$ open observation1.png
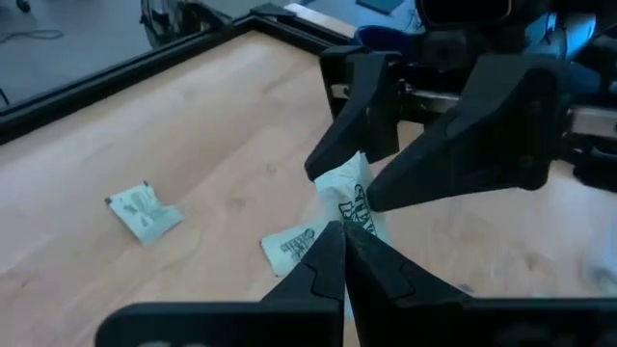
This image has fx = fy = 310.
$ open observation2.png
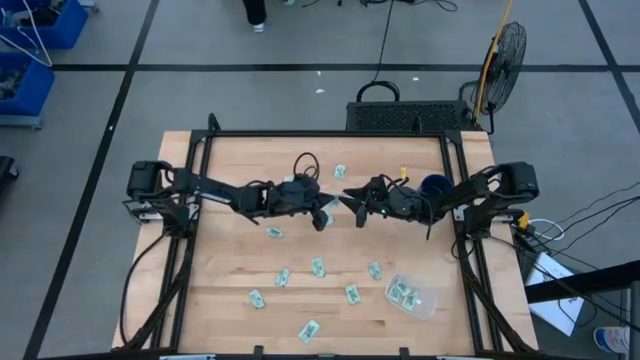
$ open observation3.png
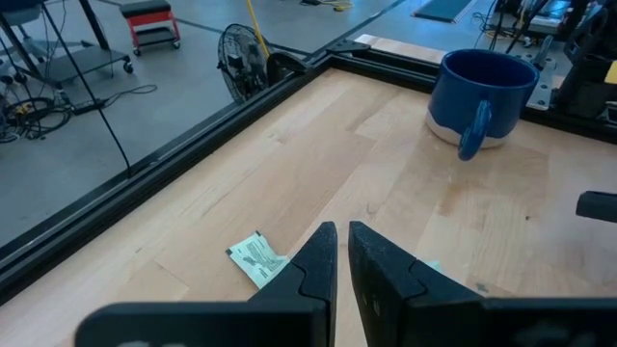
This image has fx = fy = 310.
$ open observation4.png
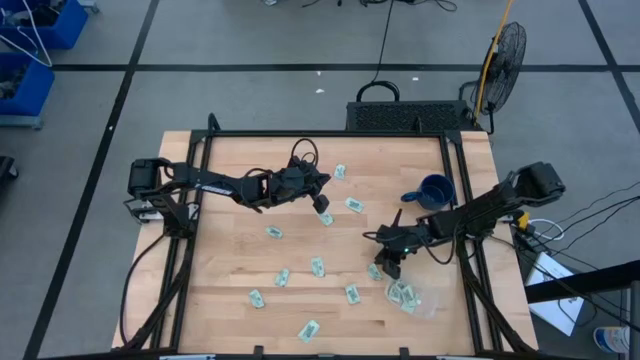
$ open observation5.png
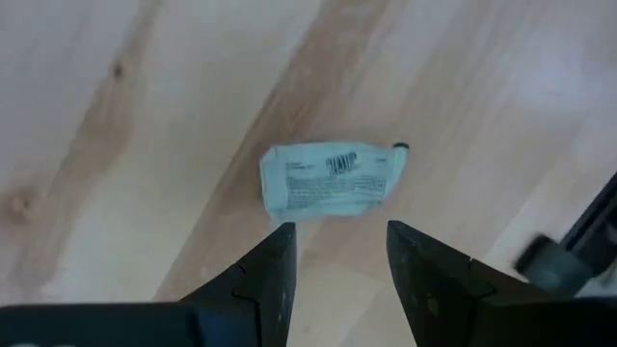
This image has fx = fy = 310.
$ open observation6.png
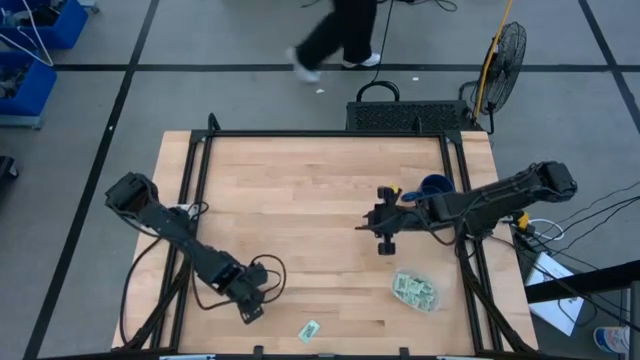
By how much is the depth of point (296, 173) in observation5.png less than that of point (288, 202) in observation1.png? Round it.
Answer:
0.16m.
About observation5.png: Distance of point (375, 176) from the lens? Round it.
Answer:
0.13m.
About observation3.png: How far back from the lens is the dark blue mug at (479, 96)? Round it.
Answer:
0.33m.
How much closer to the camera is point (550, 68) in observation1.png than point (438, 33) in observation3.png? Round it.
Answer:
2.98m.
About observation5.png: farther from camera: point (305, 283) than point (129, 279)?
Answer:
Yes.
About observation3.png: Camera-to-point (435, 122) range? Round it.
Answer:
0.39m.
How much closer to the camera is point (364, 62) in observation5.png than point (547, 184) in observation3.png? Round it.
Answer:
0.21m.
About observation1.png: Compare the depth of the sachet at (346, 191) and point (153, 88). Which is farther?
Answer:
Point (153, 88).
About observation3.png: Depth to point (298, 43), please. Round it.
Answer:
2.93m.
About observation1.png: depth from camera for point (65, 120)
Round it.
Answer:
0.30m.
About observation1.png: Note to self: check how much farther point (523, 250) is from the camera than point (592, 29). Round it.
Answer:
0.11m.
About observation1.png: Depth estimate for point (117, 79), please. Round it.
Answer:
0.34m.
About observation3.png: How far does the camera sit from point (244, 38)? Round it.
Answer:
1.54m.
